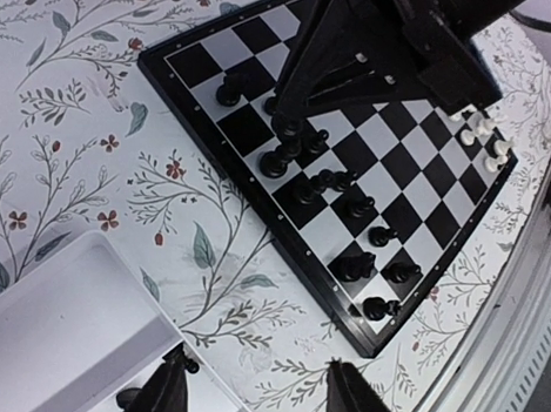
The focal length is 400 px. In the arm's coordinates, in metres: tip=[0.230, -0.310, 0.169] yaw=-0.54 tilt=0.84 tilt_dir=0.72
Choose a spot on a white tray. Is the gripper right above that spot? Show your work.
White tray: at (33, 370)
Going straight down, the gripper lands at: (182, 343)
Gap right in the image: about -0.092 m
Gap up in the image: about -0.027 m
Image right, in the arm's axes = (cos(yaw), sin(yaw)) = (cos(-0.54), sin(-0.54)) = (0.858, -0.514)
Image up, in the arm's axes = (-sin(yaw), cos(yaw)) = (0.514, 0.858)
Move = gap right * image right + gap up * image up = -0.092 * (0.858, -0.514) + (-0.027) * (0.514, 0.858) = (-0.093, 0.024) m
Goal = tip + move = (0.230, -0.310) + (-0.093, 0.024) = (0.137, -0.286) m
Distance to move = sqrt((-0.093)^2 + 0.024^2) = 0.096 m
Lined up (within 0.02 m)? 0.096 >= 0.02, so no
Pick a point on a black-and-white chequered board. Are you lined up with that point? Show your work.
Black-and-white chequered board: at (430, 183)
Going straight down, the gripper lands at: (182, 343)
Gap right in the image: about 0.203 m
Gap up in the image: about 0.122 m
Image right, in the arm's axes = (cos(yaw), sin(yaw)) = (cos(-0.54), sin(-0.54)) = (0.858, -0.514)
Image up, in the arm's axes = (-sin(yaw), cos(yaw)) = (0.514, 0.858)
Move = gap right * image right + gap up * image up = 0.203 * (0.858, -0.514) + 0.122 * (0.514, 0.858) = (0.237, 0.000) m
Goal = tip + move = (0.230, -0.310) + (0.237, 0.000) = (0.467, -0.310) m
Distance to move = sqrt(0.237^2 + 0.000^2) = 0.237 m
Lined up (within 0.02 m)? 0.237 >= 0.02, so no
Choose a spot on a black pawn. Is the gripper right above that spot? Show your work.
Black pawn: at (381, 235)
Going straight down, the gripper lands at: (182, 343)
Gap right in the image: about 0.139 m
Gap up in the image: about 0.073 m
Image right, in the arm's axes = (cos(yaw), sin(yaw)) = (cos(-0.54), sin(-0.54)) = (0.858, -0.514)
Image up, in the arm's axes = (-sin(yaw), cos(yaw)) = (0.514, 0.858)
Move = gap right * image right + gap up * image up = 0.139 * (0.858, -0.514) + 0.073 * (0.514, 0.858) = (0.157, -0.009) m
Goal = tip + move = (0.230, -0.310) + (0.157, -0.009) = (0.387, -0.319) m
Distance to move = sqrt(0.157^2 + (-0.009)^2) = 0.157 m
Lined up (within 0.02 m)? 0.157 >= 0.02, so no
